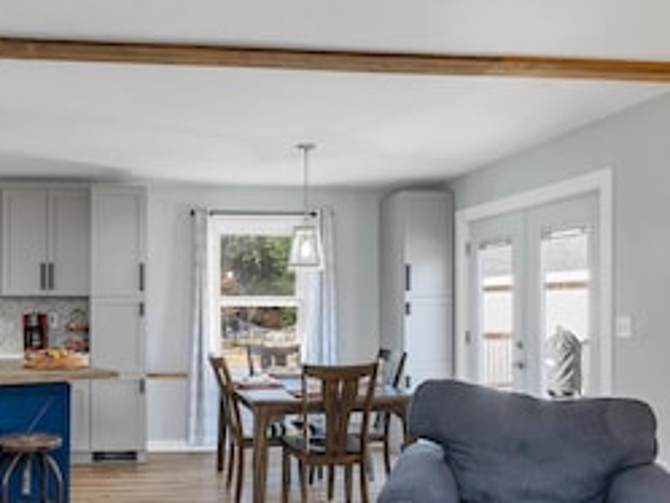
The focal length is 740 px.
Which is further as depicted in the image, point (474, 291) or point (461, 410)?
point (474, 291)

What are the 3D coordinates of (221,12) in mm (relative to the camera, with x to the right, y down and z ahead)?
(-454, -908, 2894)

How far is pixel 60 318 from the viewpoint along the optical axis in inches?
241

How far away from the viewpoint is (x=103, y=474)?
528 centimetres

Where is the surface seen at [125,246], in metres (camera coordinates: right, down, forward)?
(-1.77, -0.04, 5.96)

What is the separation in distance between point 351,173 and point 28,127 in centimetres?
269

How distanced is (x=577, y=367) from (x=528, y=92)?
1.80 meters

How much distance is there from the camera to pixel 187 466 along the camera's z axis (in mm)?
5642

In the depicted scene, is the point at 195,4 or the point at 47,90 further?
the point at 47,90

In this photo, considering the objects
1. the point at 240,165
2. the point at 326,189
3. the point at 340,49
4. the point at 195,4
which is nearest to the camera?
the point at 195,4

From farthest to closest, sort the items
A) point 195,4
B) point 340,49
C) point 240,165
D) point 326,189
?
point 326,189, point 240,165, point 340,49, point 195,4

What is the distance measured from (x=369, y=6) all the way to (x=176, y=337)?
418 cm

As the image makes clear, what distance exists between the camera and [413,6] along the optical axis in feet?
9.73

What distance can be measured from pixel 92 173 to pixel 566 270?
3.57 m

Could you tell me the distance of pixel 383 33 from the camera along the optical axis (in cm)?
322

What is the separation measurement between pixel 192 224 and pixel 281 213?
0.81 meters

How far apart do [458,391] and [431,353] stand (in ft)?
10.8

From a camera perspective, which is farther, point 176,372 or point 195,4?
point 176,372

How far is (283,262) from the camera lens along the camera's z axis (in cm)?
678

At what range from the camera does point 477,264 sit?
20.2 feet

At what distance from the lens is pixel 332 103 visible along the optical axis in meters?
4.14

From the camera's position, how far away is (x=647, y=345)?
4.32 m

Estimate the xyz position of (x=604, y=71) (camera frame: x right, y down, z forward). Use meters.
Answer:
(1.20, -0.81, 3.76)
